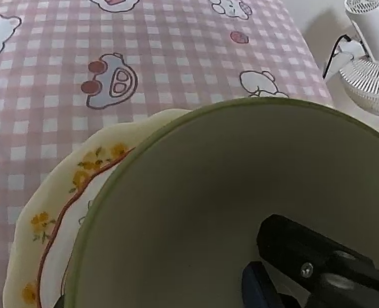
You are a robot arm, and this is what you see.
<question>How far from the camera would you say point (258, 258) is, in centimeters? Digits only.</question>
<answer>11.9</answer>
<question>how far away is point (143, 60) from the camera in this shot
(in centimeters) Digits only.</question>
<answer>27.9</answer>
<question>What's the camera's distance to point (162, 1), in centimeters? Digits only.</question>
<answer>33.9</answer>
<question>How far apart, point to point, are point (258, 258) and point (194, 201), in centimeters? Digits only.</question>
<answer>4.1</answer>
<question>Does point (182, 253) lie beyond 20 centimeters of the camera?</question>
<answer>no</answer>
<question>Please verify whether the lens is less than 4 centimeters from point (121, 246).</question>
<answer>no</answer>
